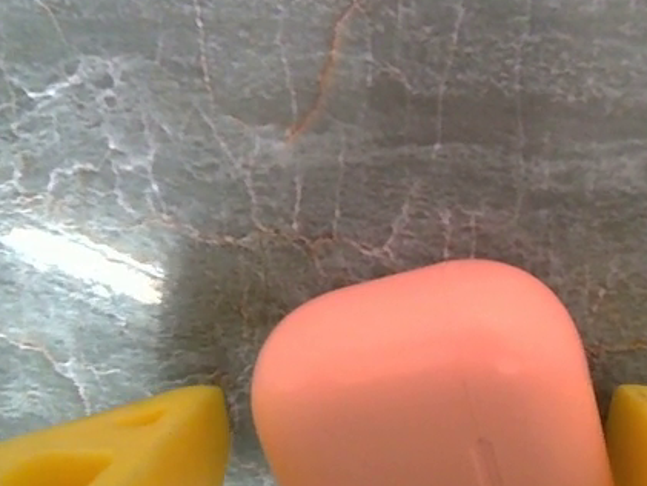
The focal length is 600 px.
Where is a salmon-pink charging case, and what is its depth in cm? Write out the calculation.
Location: (428, 422)
Edge pixels: (270, 467), (594, 398)
Size in pixels = sqrt((594 - 270)^2 + (467 - 398)^2) = 331 px
True size: about 4.3 cm
Depth = focal length * true size / size in pixels = 600 * 4.3 / 331 = 7.8 cm
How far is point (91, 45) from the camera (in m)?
0.083
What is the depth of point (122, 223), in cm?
8.9
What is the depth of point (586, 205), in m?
0.085
